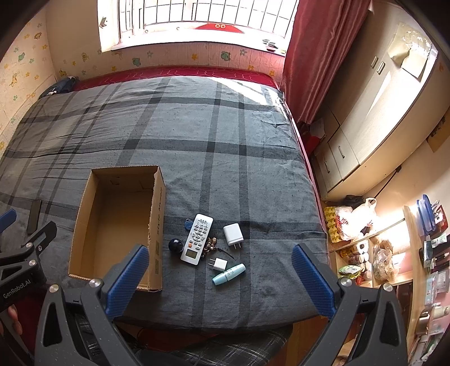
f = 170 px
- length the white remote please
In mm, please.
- 134 millimetres or so.
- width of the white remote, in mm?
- Just about 48 millimetres.
